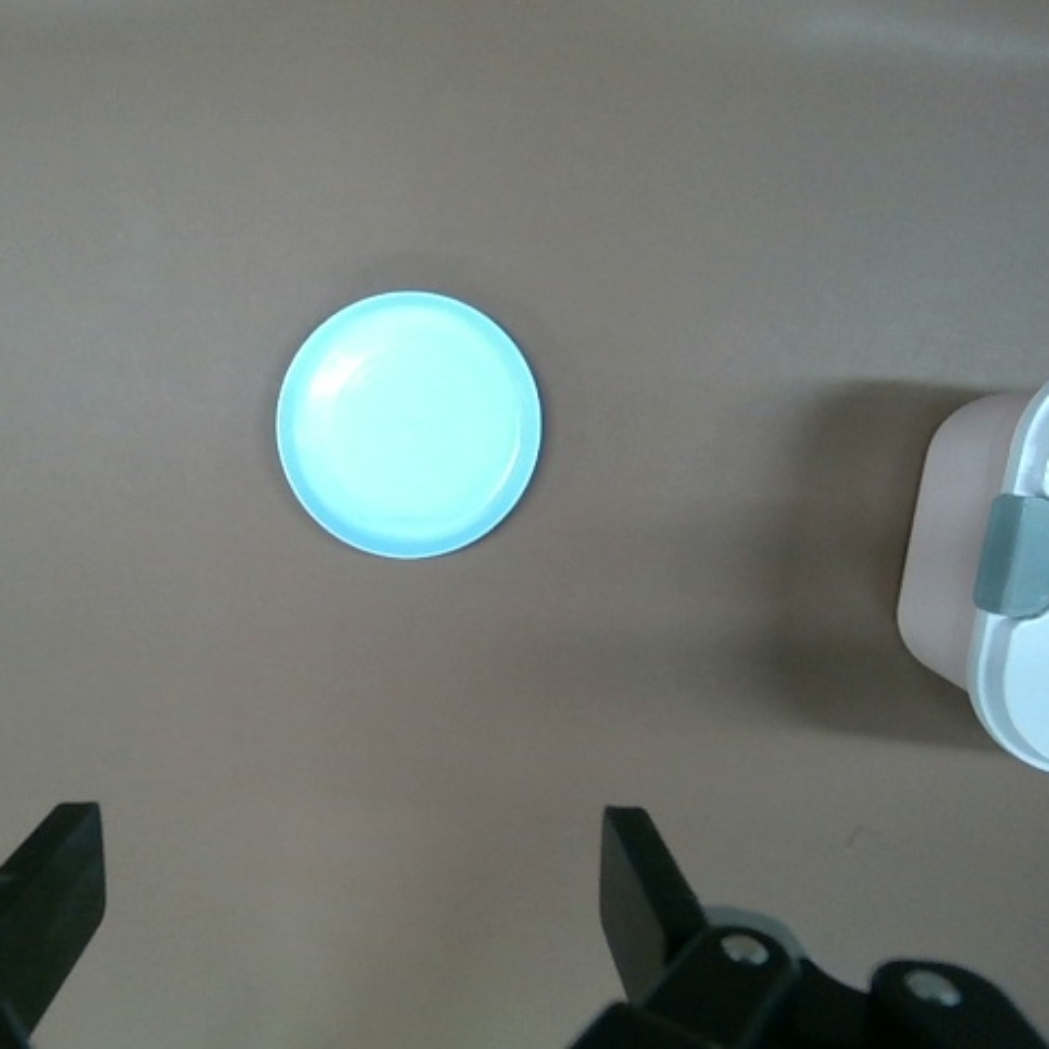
For the light blue plate, is its width over 23 centimetres? Yes or no?
no

From this vantage point, how far off is the light blue plate? In centimeters, please. Reply in plain English.
60.4 centimetres or so.

